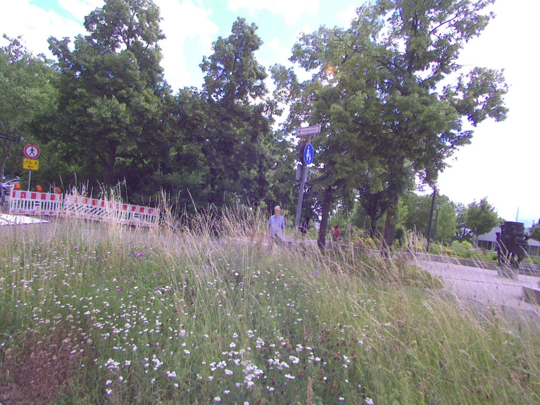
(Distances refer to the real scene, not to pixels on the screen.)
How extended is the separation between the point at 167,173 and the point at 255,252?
46.4 ft

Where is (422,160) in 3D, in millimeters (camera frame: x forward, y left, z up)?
(13367, -5933, 1565)

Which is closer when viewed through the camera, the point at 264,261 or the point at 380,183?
the point at 264,261

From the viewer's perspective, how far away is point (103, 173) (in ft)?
68.3

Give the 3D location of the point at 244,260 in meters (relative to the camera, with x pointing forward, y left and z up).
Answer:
(5.02, 0.39, -0.84)

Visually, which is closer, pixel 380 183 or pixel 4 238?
pixel 4 238

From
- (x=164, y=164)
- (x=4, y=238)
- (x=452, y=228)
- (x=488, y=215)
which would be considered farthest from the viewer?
(x=452, y=228)

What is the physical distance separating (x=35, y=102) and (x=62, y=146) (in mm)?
3110

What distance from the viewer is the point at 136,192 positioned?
17826 millimetres

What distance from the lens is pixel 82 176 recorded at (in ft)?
59.8

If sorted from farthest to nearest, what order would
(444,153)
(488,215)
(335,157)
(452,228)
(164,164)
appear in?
(452,228) → (488,215) → (164,164) → (444,153) → (335,157)

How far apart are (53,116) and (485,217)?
34.7 metres

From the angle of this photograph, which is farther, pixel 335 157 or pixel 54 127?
pixel 54 127

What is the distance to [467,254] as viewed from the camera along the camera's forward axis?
27930 mm

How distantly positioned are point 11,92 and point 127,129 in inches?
742

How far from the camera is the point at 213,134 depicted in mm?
18173

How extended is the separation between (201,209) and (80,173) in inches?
313

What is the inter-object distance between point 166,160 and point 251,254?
1361cm

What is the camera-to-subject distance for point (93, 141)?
1551 cm

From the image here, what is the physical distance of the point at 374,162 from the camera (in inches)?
598

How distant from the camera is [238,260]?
5.47 meters

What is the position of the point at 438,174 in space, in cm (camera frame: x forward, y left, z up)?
(1291, -634, 101)

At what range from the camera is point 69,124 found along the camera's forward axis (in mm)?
15626
